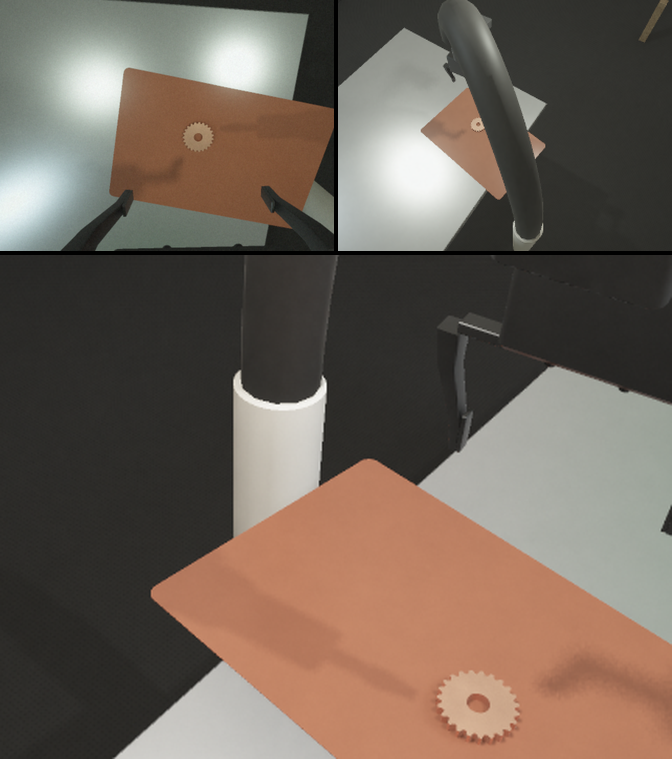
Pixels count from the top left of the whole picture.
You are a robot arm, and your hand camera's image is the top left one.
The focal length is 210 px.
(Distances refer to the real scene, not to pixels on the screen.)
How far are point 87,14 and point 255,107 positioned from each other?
1.052 ft

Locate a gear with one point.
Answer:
(198, 143)

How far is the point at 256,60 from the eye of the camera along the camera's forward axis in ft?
1.105

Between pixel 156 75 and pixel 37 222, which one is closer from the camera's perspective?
pixel 156 75

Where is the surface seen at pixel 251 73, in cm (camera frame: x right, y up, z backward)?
(14.4, 8.8, -34.2)

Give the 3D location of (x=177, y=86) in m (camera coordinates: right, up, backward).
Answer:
(0.020, 0.067, -0.360)

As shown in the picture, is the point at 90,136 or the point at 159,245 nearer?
the point at 90,136

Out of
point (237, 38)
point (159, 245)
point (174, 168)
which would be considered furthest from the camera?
point (159, 245)

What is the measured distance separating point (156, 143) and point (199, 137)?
80 mm

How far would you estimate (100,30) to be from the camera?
13.88 inches

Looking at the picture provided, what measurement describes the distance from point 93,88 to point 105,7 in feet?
0.436

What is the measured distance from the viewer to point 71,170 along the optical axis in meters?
0.419

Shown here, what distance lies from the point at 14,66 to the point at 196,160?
14.13 inches

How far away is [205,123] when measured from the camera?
37.0 centimetres

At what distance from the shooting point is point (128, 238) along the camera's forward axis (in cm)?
44.5

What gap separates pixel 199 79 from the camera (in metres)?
0.354

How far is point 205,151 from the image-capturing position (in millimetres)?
382

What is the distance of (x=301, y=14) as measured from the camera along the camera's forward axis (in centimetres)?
31.3
